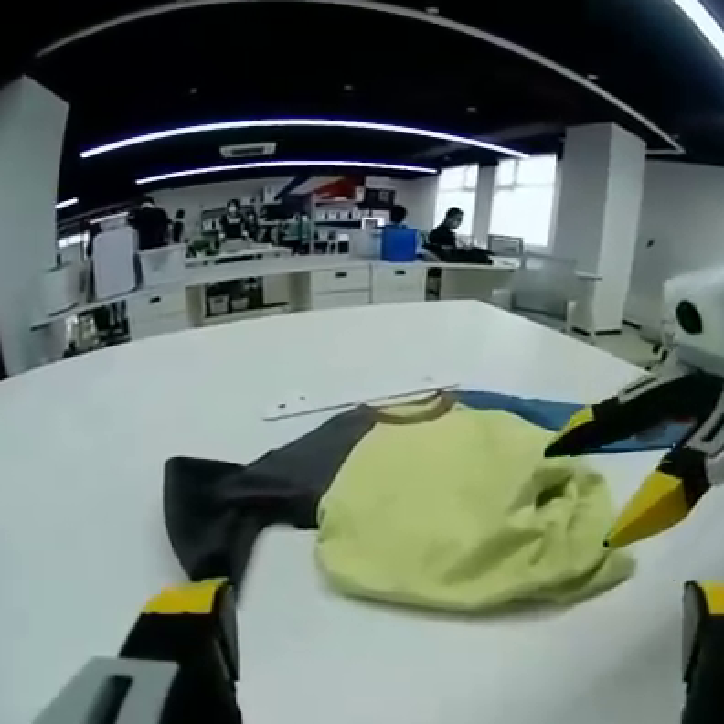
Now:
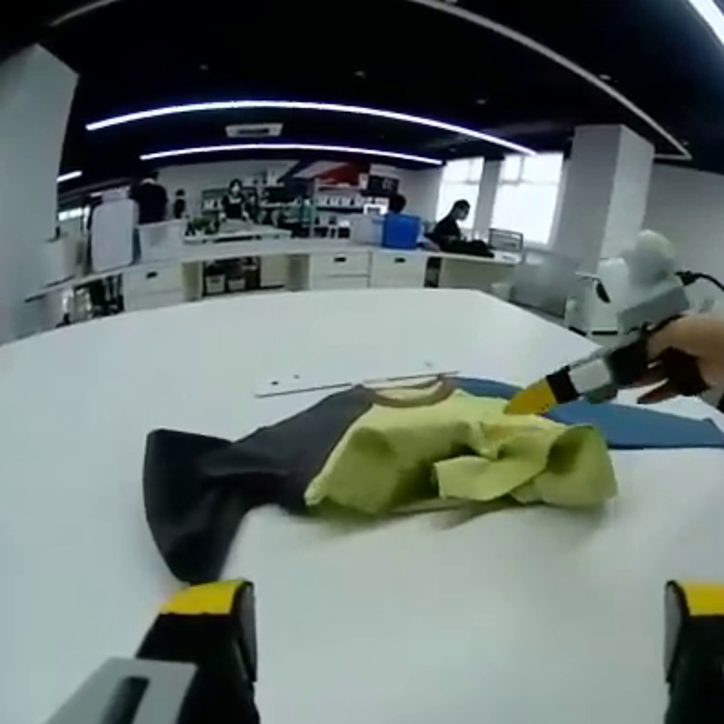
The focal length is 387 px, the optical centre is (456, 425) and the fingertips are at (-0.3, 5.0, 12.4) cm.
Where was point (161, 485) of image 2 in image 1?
[181, 508]
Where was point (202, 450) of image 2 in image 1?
[216, 475]
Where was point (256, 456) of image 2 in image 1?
[268, 478]
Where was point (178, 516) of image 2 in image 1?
[195, 537]
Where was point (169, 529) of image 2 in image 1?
[190, 549]
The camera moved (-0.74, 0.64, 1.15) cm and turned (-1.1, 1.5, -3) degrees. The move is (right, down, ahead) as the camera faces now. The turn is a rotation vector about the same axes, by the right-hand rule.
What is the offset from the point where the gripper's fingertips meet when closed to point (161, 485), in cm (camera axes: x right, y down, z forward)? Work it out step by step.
In image 1: (181, 508)
Lens distortion: too large to triangulate
Depth by eye ~ 22.8 cm
Right of the camera ~ -22.4 cm
Down from the camera ~ 4.5 cm
From the fingertips = (right, down, depth) - fingertips = (-22.4, 4.5, 22.8) - (-0.3, 5.0, 12.4) = (-22.1, -0.5, 10.4) cm
Between the fingers? no
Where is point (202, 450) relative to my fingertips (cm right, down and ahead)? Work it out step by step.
In image 1: (216, 475)
Lens distortion: too large to triangulate
Depth by eye ~ 27.5 cm
Right of the camera ~ -21.5 cm
Down from the camera ~ 2.1 cm
From the fingertips = (right, down, depth) - fingertips = (-21.5, 2.1, 27.5) - (-0.3, 5.0, 12.4) = (-21.2, -2.9, 15.1) cm
Between the fingers? no
